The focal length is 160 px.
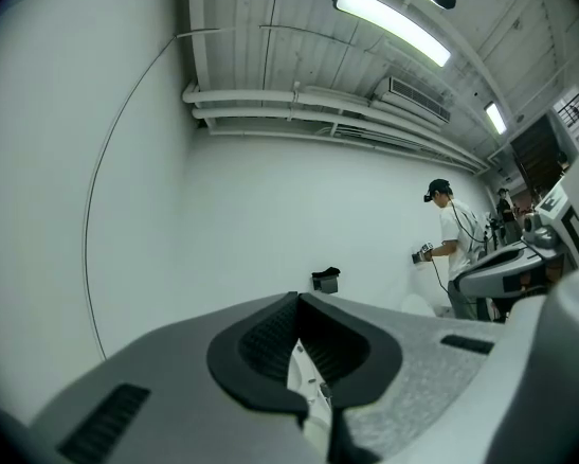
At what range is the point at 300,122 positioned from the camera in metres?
1.81

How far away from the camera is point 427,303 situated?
995 millimetres

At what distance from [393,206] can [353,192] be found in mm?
574

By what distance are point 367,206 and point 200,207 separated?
1618 millimetres

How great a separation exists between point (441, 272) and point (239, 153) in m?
2.75

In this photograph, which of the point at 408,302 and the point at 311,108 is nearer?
the point at 408,302

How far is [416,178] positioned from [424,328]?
284.5cm

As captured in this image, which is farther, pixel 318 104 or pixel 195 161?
pixel 195 161

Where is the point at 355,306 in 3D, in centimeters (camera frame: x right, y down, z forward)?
(3.6, 4.2, 8.2)

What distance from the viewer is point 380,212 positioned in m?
1.59

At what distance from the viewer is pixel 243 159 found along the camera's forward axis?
145.2cm

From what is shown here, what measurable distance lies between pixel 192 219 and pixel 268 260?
2.287 feet

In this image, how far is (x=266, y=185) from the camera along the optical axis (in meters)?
1.41

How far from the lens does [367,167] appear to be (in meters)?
1.77

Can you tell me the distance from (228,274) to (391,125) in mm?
2476

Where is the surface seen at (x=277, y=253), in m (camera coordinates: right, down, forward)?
(-0.092, 0.171, 1.251)

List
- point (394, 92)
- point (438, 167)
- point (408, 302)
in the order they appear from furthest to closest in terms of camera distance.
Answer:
point (438, 167), point (394, 92), point (408, 302)

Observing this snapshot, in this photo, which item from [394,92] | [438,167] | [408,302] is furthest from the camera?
[438,167]

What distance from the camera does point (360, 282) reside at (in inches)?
51.17

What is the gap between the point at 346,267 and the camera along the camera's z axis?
1.32m

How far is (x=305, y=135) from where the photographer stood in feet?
5.18

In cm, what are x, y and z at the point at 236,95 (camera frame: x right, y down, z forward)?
(-46.0, -111.8, 103.0)

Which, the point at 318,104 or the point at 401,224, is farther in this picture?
the point at 401,224
